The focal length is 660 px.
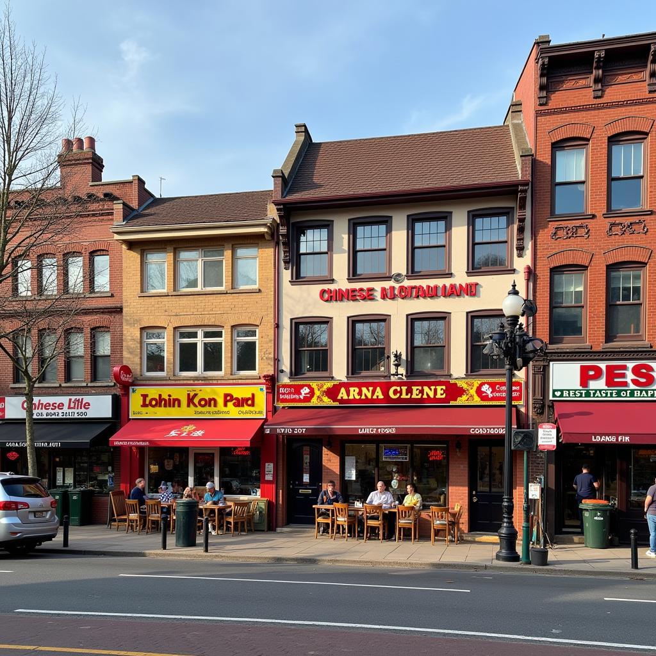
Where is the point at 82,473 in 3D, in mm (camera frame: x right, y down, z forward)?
(-7851, 4658, 21016)

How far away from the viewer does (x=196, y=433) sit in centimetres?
1897

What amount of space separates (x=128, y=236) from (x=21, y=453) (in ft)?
26.2

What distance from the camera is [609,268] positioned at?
17266 mm

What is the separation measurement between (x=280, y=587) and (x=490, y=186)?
11.7 metres

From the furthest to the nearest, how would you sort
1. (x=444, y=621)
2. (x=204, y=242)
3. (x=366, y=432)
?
(x=204, y=242) → (x=366, y=432) → (x=444, y=621)

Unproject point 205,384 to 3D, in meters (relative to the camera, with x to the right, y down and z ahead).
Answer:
(-3.70, 1.72, 19.94)

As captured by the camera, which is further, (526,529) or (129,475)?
(129,475)

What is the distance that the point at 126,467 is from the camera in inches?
795

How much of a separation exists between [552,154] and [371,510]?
10670 mm

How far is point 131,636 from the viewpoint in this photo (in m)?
7.56

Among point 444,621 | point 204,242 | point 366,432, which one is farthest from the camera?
point 204,242

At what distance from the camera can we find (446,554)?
14648 mm

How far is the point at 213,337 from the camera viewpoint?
20141mm

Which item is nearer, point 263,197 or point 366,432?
point 366,432

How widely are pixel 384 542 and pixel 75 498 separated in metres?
9.65

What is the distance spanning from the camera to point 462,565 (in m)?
13.3

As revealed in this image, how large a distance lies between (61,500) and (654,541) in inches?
625

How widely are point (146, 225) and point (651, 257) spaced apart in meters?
14.7

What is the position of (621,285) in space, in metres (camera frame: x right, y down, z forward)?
(7.68, -1.12, 17.23)

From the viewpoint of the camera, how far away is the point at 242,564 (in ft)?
44.8

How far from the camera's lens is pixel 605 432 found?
15.7m

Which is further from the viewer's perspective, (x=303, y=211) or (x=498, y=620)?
(x=303, y=211)
